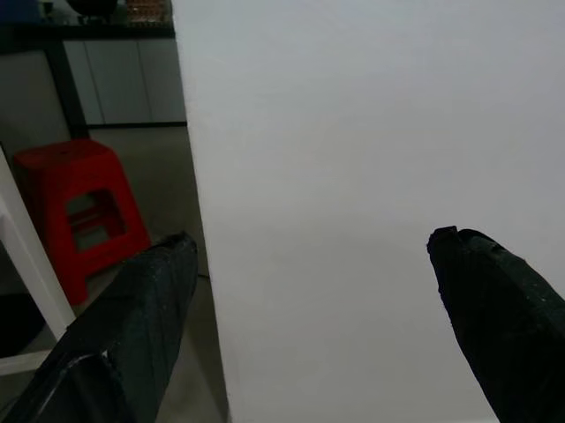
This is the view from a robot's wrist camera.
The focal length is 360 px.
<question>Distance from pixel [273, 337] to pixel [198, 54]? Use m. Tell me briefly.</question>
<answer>Best guess: 0.379 m.</answer>
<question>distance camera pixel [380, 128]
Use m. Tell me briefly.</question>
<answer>Close to 0.369 m.</answer>
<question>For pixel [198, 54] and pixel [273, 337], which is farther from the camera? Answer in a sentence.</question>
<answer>Pixel [273, 337] lies farther out.</answer>
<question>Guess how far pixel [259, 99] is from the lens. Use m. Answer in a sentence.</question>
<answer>That's 0.348 m.</answer>
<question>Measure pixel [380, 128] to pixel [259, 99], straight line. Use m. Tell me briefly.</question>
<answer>Looks like 0.125 m.</answer>
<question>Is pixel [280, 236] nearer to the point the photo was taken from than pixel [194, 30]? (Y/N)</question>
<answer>N</answer>
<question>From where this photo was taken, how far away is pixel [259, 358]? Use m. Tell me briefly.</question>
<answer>0.533 m from the camera.</answer>
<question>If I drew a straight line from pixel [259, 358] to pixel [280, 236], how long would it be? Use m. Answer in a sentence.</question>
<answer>It comes to 0.218 m.</answer>
